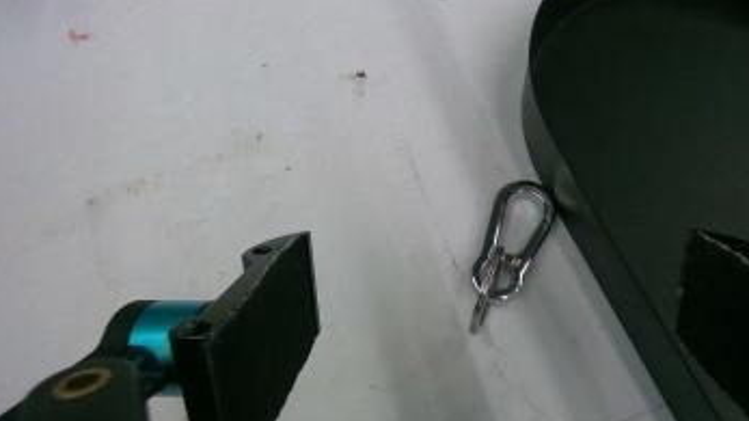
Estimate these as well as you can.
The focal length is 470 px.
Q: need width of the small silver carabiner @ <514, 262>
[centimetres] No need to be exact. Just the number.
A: 2
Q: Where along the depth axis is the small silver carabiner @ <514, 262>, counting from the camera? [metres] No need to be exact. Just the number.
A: 0.17
